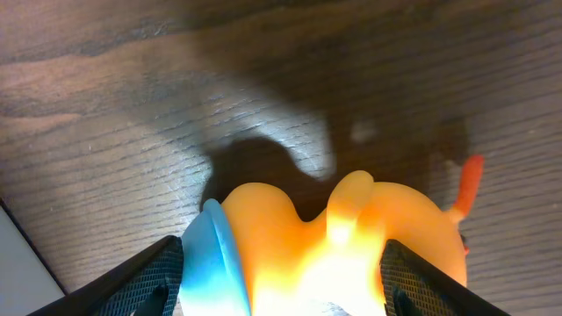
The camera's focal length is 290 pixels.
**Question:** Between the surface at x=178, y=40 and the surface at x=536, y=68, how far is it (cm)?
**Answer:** It comes to 12.9cm.

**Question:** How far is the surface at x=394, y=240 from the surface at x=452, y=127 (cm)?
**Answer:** My estimate is 5.3cm.

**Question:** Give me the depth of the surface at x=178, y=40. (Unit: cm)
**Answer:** It's about 10.1cm away.

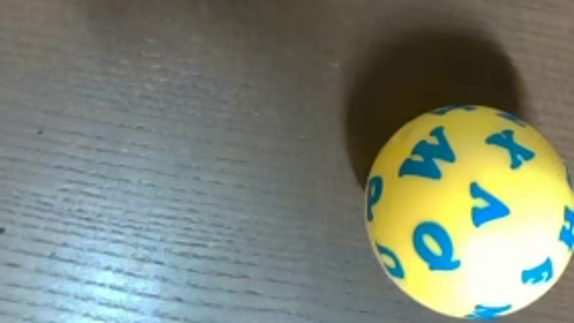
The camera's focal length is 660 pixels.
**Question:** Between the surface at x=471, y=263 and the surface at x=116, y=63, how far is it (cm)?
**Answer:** It comes to 13.1cm.

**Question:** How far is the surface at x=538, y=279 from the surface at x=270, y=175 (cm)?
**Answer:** My estimate is 9.4cm.

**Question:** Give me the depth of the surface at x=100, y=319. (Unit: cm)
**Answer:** It's about 24.1cm away.

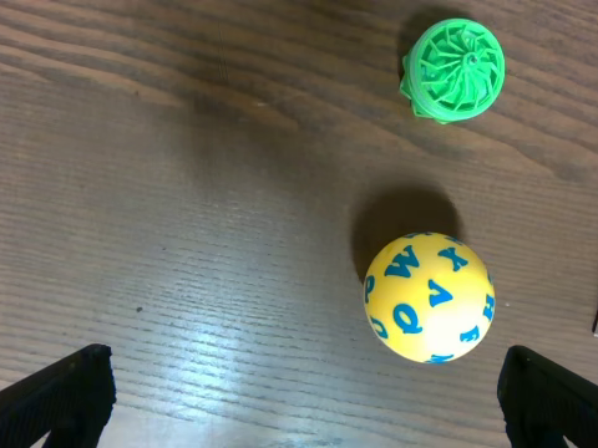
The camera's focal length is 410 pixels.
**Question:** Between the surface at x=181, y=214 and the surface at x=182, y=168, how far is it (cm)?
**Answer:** It comes to 2.6cm.

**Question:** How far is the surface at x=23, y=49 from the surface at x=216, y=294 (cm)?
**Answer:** My estimate is 16.5cm.

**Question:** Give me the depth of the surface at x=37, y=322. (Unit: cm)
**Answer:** It's about 22.5cm away.

